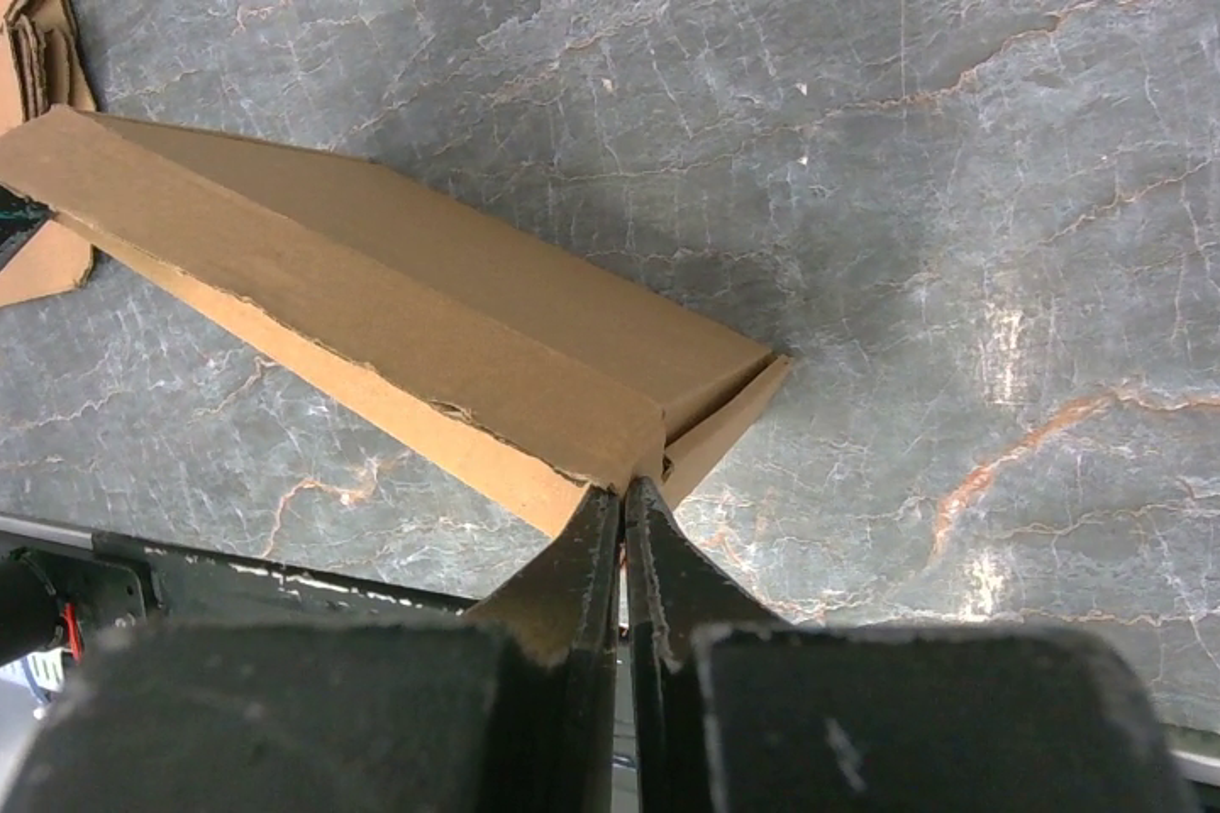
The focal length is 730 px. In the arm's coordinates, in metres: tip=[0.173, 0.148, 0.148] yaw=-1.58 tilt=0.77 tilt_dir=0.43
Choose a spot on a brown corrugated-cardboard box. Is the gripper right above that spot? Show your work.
Brown corrugated-cardboard box: pixel (536, 371)
Going straight down, the gripper lands at: (671, 454)
Gap right in the image ~ -0.025 m
Gap up in the image ~ 0.022 m
Image right, in the arm's axes = (cos(yaw), sin(yaw)) = (cos(-1.58), sin(-1.58)) = (-0.009, -1.000)
Image up, in the arm's axes = (-sin(yaw), cos(yaw)) = (1.000, -0.009)
Move = gap right * image right + gap up * image up = -0.025 * (-0.009, -1.000) + 0.022 * (1.000, -0.009) = (0.022, 0.025) m
Target = tip + move = (0.173, 0.148) + (0.022, 0.025) = (0.195, 0.173) m
Length of the move = sqrt(0.022**2 + 0.025**2) = 0.033 m
Lined up (within 0.02 m)? 0.033 >= 0.02, so no
